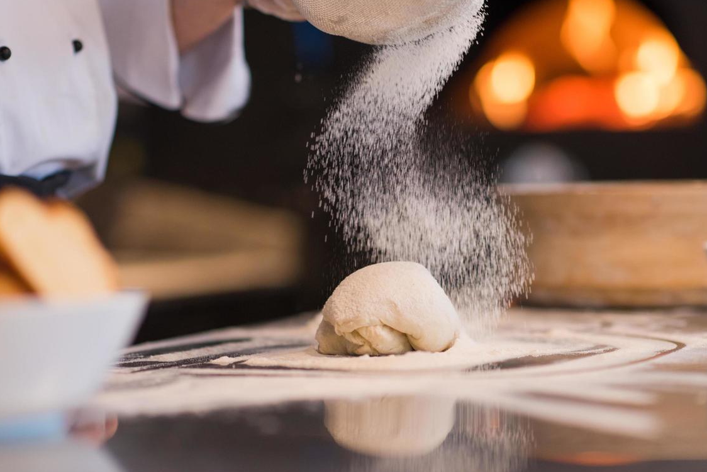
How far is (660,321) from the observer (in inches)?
44.7

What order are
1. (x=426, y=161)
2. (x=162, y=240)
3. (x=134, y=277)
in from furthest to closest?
1. (x=162, y=240)
2. (x=134, y=277)
3. (x=426, y=161)

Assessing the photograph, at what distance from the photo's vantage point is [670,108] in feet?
10.7

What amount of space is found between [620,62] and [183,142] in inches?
69.5

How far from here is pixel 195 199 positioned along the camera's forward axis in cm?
373

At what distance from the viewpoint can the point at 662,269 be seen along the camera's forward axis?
1310 millimetres

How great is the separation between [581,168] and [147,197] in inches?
66.0

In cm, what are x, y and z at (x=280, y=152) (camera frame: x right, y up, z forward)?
(-29, 33, 367)

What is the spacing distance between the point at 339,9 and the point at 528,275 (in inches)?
21.0

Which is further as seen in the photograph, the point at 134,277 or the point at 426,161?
the point at 134,277

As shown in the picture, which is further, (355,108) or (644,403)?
(355,108)

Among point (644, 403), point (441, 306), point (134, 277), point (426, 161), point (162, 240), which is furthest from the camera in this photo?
point (162, 240)

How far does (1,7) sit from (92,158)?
227 millimetres

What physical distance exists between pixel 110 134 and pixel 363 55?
0.40 meters

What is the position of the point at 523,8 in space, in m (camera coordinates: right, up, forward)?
(0.65, 0.87, 3.49)

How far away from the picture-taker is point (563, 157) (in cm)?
327

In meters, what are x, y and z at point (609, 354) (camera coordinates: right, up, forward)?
(0.23, -0.11, 0.84)

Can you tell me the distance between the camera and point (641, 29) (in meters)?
3.38

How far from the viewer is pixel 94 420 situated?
0.57 meters

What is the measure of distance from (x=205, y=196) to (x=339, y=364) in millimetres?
2992

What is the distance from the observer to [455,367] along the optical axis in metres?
0.79

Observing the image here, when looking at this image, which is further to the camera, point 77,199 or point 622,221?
point 77,199

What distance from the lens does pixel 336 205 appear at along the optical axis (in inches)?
40.7
